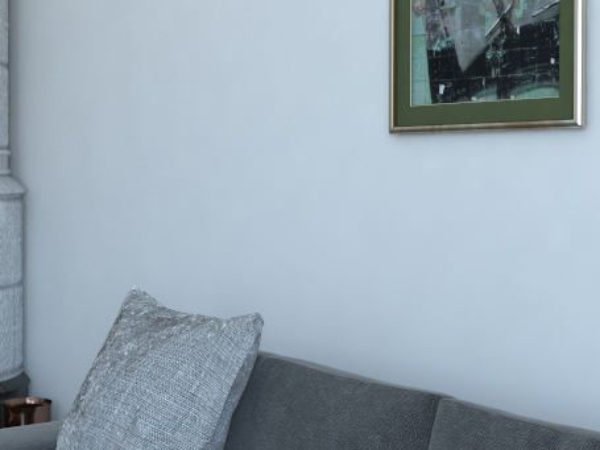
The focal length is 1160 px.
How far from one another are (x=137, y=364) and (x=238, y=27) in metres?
1.15

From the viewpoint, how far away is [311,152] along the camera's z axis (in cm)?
300

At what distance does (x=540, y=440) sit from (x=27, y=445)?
1.30 m

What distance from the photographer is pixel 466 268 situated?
257cm

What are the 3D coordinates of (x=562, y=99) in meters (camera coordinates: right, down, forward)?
(0.52, -0.25, 2.33)

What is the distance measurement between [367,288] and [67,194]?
165 cm

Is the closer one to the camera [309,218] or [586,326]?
[586,326]

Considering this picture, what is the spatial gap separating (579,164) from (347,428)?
2.27ft

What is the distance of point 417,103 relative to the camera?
8.78 feet

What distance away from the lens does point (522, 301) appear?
8.03ft

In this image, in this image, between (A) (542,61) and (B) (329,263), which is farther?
(B) (329,263)

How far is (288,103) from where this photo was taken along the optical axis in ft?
10.1

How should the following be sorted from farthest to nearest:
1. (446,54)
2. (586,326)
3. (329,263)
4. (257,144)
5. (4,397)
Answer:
(4,397)
(257,144)
(329,263)
(446,54)
(586,326)

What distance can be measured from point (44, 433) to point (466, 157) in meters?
1.21

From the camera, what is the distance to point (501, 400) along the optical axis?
2.50 metres

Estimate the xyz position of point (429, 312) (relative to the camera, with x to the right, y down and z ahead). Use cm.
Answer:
(29, 20, 267)

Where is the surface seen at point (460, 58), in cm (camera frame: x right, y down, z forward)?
(35, -37, 256)

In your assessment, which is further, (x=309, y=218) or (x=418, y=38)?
(x=309, y=218)

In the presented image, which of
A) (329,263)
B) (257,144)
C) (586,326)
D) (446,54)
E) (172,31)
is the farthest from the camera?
(172,31)

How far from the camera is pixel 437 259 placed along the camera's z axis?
2645 millimetres

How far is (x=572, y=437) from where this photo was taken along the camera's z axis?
191cm

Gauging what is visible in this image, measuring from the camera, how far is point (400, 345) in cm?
275

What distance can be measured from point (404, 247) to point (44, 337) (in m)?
2.02
